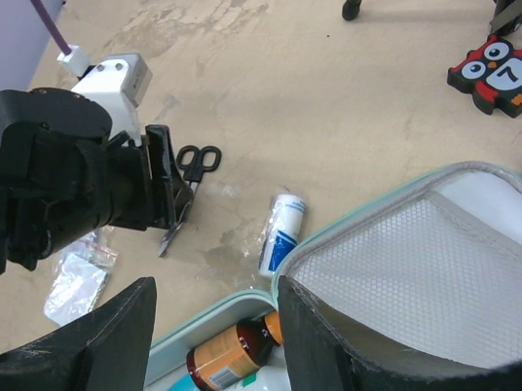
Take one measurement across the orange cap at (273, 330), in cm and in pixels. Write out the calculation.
True size ≈ 2.5 cm
Edges: (270, 313), (275, 342)
Size in the image = √((275 − 270)² + (342 − 313)²) = 29 px
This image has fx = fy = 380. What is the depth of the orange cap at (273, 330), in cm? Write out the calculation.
Depth = focal length × true size ÷ size in the image = 380 × 2.5 ÷ 29 = 32.8 cm
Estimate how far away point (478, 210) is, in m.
0.29
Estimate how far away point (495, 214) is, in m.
0.28
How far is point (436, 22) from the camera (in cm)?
38.0
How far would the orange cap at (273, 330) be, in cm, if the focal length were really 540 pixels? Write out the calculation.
Depth = focal length × true size ÷ size in the image = 540 × 2.5 ÷ 29 = 46.6 cm
